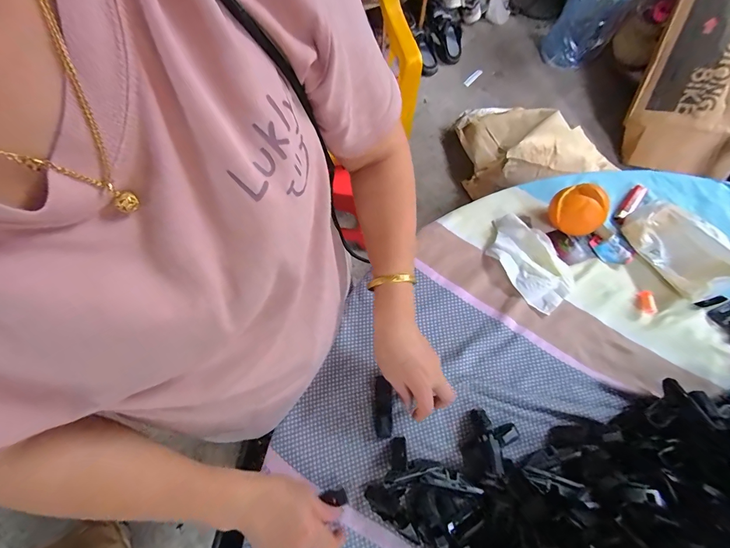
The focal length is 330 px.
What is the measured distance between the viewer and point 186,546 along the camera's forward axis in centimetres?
103.2

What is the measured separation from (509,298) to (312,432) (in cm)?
33.2

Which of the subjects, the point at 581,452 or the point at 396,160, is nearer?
the point at 396,160

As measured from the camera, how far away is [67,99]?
134 millimetres

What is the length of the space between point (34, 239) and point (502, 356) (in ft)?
1.56

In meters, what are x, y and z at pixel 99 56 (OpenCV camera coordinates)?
(-0.108, -0.089, 0.135)

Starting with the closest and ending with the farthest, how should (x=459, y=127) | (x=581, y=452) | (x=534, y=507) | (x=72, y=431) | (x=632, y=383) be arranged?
(x=72, y=431) < (x=534, y=507) < (x=581, y=452) < (x=632, y=383) < (x=459, y=127)

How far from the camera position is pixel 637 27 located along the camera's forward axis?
5.829ft

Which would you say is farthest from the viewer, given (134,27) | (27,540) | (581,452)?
(27,540)

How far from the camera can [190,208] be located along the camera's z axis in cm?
17.8

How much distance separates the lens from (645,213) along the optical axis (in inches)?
20.00

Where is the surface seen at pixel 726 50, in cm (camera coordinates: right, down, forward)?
(163.1, -100.9, 149.3)

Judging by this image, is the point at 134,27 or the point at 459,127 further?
the point at 459,127

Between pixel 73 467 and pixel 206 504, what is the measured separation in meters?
0.12

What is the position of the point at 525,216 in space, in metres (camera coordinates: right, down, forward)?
(0.259, -0.093, 0.536)

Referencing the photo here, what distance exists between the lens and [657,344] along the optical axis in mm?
464

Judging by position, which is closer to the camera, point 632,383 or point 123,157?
point 123,157

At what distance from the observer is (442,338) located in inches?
18.50

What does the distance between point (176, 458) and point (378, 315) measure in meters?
0.24

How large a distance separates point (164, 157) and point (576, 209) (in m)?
0.50

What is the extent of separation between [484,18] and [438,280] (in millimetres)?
2344

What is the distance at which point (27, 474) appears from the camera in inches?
10.11

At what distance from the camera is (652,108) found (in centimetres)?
162.1
